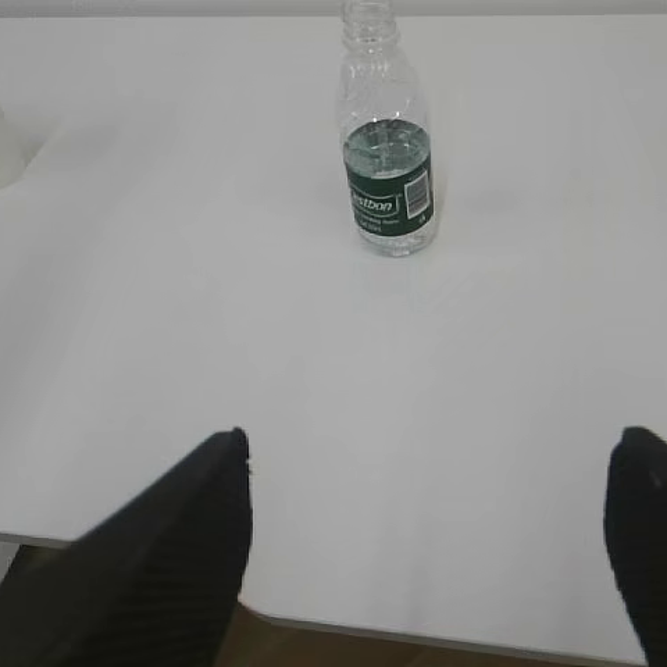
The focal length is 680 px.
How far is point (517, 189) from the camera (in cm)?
53.3
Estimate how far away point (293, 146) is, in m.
0.58
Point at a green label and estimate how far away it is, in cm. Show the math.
Location: (391, 207)
Edges: (352, 202), (431, 194)
Apparent size = sqrt((431 - 352)^2 + (202 - 194)^2) = 79 px
Real size: about 5.4 cm
Depth = focal length * real size / apparent size = 680 * 5.4 / 79 = 46.5 cm
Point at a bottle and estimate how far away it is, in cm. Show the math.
Location: (381, 104)
Edges: (340, 131), (427, 123)
Apparent size = sqrt((427 - 340)^2 + (131 - 123)^2) = 87 px
Real size: about 5.5 cm
Depth = focal length * real size / apparent size = 680 * 5.5 / 87 = 43.0 cm
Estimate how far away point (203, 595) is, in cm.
9.8
